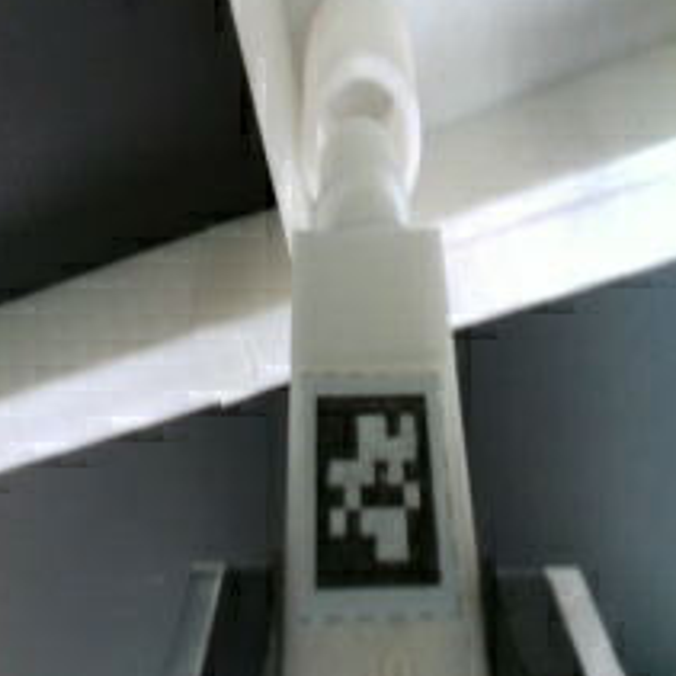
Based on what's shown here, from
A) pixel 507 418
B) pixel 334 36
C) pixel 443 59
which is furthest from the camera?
pixel 507 418

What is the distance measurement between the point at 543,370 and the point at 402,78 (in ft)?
0.42

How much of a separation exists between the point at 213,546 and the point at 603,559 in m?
0.23

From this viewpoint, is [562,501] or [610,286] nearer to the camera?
[610,286]

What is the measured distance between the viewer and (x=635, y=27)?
153mm

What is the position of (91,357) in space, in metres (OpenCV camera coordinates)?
(-0.086, 0.004, 0.179)

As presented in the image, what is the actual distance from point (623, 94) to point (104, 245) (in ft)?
0.59

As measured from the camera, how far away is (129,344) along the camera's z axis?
17.6cm

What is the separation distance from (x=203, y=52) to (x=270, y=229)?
1.57 inches

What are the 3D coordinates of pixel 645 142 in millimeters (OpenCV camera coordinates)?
(87, -31, 141)

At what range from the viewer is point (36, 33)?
0.516 feet

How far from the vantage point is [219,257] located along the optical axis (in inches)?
7.20

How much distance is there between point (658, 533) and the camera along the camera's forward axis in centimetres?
28.4

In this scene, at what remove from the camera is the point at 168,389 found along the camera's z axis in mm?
180

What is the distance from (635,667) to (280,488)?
0.28 metres

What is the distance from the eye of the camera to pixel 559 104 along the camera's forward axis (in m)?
0.16

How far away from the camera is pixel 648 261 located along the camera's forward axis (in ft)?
0.51

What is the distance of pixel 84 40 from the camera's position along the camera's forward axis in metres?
0.16

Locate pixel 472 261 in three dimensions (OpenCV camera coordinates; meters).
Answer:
(0.042, -0.014, 0.157)

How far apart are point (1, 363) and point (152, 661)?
0.622 feet

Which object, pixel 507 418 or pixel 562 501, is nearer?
pixel 507 418

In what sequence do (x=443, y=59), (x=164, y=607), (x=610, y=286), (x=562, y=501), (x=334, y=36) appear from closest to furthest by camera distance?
1. (x=334, y=36)
2. (x=443, y=59)
3. (x=610, y=286)
4. (x=562, y=501)
5. (x=164, y=607)

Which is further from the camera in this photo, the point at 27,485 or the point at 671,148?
the point at 27,485
